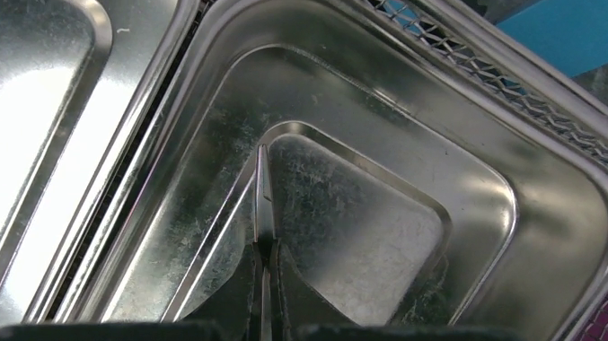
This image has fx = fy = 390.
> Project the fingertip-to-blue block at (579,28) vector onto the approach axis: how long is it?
~58 mm
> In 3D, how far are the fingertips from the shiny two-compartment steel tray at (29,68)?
~113 mm
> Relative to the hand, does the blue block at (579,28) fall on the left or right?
Right
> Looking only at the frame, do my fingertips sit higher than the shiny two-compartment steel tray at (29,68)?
No
